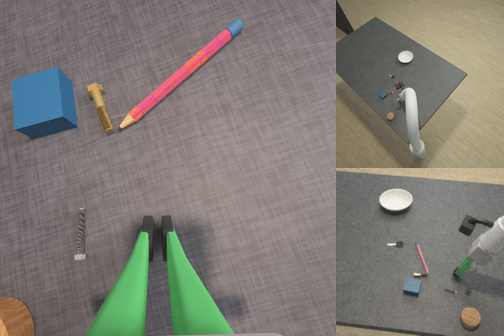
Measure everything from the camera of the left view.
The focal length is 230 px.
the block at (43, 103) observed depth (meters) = 0.177
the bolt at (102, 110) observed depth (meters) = 0.183
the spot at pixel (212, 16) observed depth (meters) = 0.199
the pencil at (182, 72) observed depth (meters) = 0.181
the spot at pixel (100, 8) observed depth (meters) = 0.217
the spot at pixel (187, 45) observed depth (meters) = 0.196
